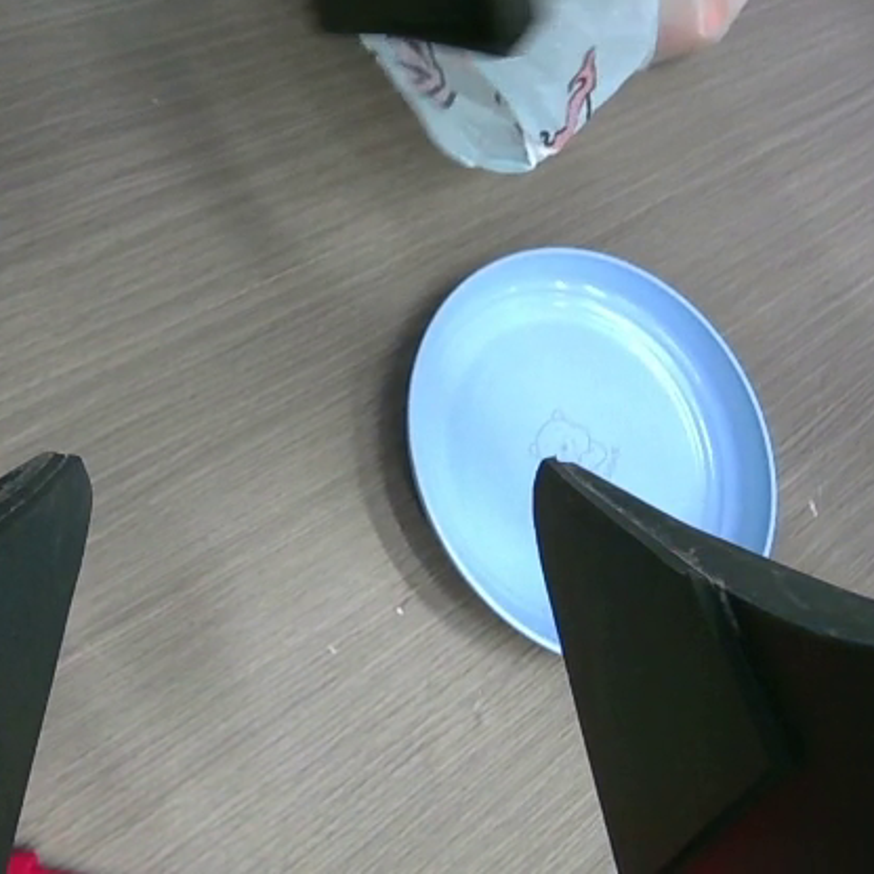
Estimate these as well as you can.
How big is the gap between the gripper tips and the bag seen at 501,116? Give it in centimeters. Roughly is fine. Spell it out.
twenty-five centimetres
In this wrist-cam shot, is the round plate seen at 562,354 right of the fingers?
yes
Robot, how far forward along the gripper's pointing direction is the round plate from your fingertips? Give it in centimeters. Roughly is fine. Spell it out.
nineteen centimetres
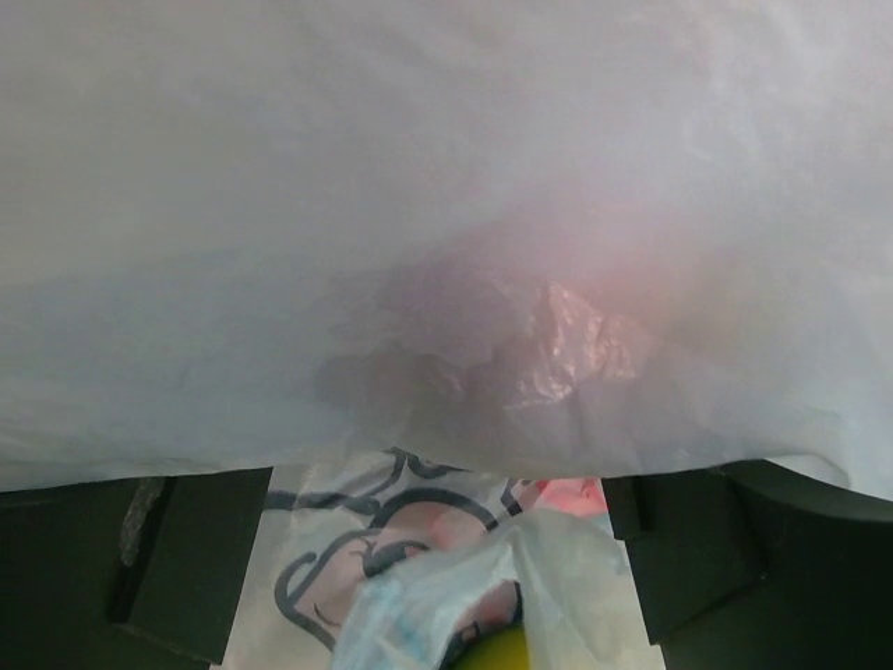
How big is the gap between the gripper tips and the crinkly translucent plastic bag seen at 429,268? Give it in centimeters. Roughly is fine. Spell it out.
five centimetres
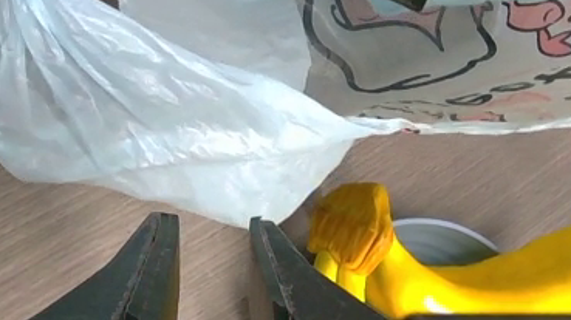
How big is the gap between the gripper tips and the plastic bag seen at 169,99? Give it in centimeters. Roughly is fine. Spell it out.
four centimetres
